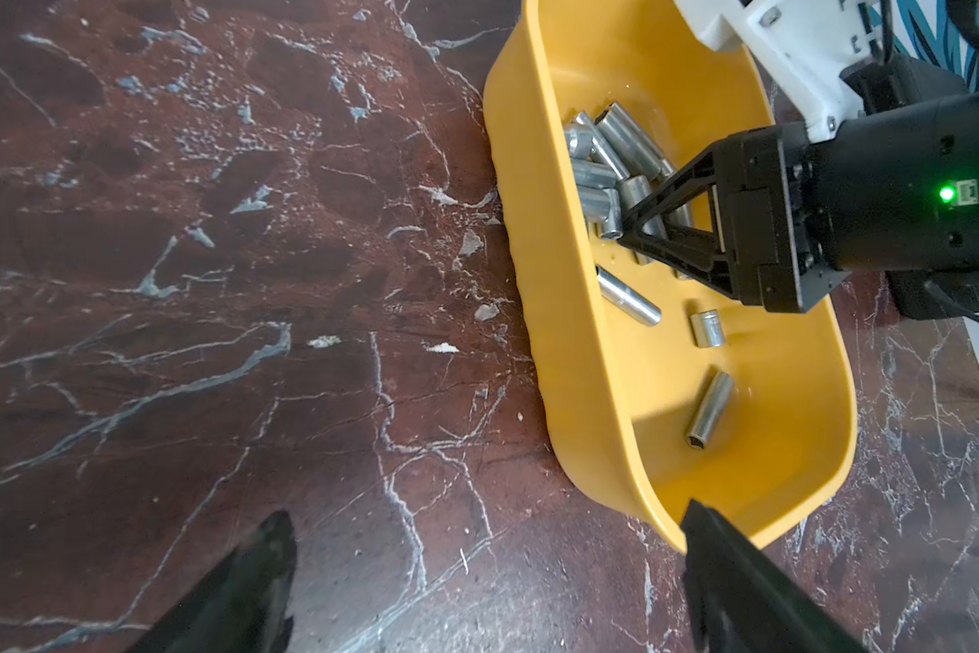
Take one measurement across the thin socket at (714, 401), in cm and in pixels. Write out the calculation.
Actual span ~ 4.8 cm
Opposite edges: (693, 447), (728, 374)
Apparent span = sqrt((728 - 693)**2 + (447 - 374)**2) = 81 px
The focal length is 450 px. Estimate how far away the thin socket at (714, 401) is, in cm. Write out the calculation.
Depth = focal length * actual span / apparent span = 450 * 4.8 / 81 = 26.7 cm
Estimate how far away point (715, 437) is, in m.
0.25
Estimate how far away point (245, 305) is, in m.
0.16
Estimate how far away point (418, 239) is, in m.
0.20
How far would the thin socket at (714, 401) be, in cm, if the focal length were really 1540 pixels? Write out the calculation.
Depth = focal length * actual span / apparent span = 1540 * 4.8 / 81 = 91.3 cm
